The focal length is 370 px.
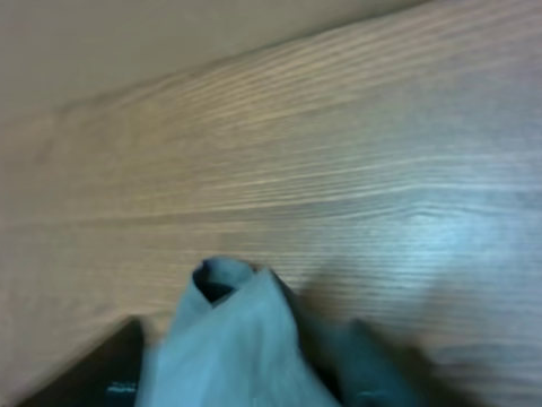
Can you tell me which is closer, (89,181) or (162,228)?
(162,228)

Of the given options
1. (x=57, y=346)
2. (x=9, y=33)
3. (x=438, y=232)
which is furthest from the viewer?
(x=57, y=346)

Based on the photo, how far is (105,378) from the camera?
0.077 meters

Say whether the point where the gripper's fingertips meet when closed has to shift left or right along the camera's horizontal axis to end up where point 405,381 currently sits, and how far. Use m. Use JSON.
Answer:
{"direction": "right", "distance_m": 0.033}

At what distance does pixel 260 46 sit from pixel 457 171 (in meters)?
0.218

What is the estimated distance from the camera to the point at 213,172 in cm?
35.6

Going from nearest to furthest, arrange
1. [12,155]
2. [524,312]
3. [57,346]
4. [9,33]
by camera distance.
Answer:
[524,312], [9,33], [57,346], [12,155]

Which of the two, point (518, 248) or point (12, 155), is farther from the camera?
point (12, 155)

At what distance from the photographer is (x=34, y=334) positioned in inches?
16.42

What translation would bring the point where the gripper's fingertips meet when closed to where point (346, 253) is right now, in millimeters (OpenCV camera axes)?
(64, 4, 193)

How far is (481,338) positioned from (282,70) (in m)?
0.267

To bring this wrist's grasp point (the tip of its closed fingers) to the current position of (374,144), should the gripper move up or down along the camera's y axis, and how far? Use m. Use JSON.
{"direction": "up", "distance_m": 0.082}

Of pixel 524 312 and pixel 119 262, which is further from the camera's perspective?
pixel 119 262

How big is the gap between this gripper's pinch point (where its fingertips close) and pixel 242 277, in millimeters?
218

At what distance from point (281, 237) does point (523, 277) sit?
0.167 m

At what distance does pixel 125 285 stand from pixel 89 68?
245mm

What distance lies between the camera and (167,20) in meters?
0.325

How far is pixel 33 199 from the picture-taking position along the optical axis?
0.474 metres

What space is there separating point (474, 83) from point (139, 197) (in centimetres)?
32.4

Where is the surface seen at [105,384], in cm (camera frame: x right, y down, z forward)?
(-3.7, 4.0, 7.8)

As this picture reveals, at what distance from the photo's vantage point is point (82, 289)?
1.307ft

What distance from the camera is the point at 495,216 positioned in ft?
0.826

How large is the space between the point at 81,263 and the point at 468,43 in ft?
1.414

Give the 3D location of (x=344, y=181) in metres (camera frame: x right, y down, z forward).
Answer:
(0.059, -0.018, 0.300)

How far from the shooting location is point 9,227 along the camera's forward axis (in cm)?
48.6

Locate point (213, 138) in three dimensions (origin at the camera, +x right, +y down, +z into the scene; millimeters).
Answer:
(-58, -65, 365)

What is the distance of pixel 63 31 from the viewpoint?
333mm
